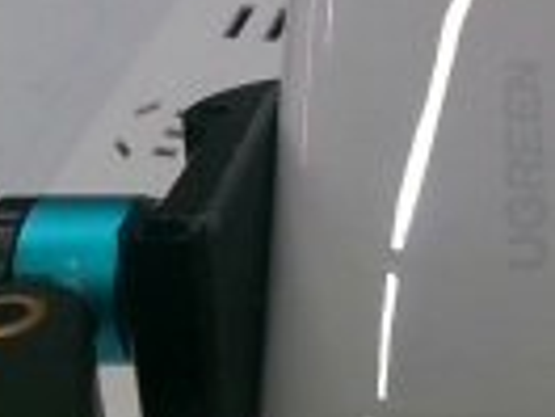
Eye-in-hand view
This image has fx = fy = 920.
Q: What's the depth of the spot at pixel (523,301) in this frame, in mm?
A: 85
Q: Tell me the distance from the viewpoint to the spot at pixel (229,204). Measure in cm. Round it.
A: 8
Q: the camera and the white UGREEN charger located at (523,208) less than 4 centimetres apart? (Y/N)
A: N
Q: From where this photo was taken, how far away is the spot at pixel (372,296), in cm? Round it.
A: 9
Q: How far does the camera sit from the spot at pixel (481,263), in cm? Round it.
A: 9
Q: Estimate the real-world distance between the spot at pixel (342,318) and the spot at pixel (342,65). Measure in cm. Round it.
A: 3
